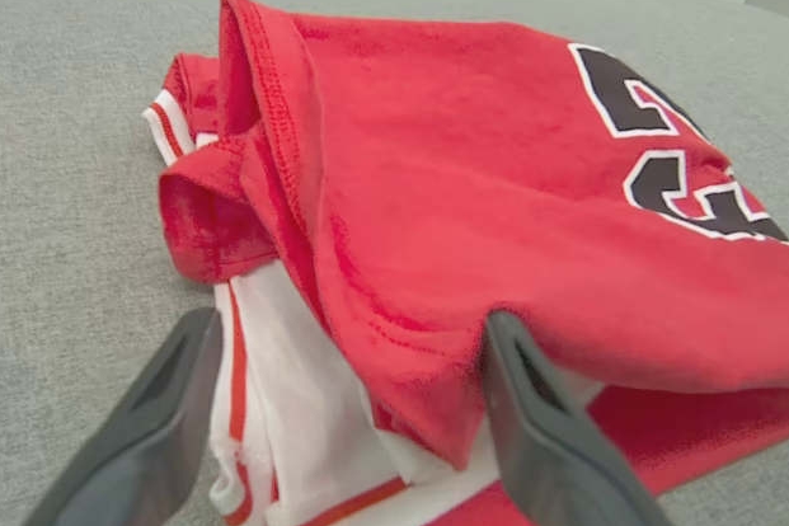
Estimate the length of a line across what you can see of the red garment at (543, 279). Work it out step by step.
Physical size: about 20.2 cm
Edges: (220, 23), (758, 449)
Size in the image = sqrt((758 - 220)^2 + (449 - 23)^2) = 686 px
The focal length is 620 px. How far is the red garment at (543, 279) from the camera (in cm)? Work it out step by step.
Distance from the camera = focal length * physical size / size in the image = 620 * 20.2 / 686 = 18.3 cm
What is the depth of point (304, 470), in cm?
13.3
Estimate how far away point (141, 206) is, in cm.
20.5
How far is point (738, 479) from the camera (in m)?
0.175
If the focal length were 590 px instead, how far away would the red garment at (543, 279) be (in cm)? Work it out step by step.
Distance from the camera = focal length * physical size / size in the image = 590 * 20.2 / 686 = 17.4 cm
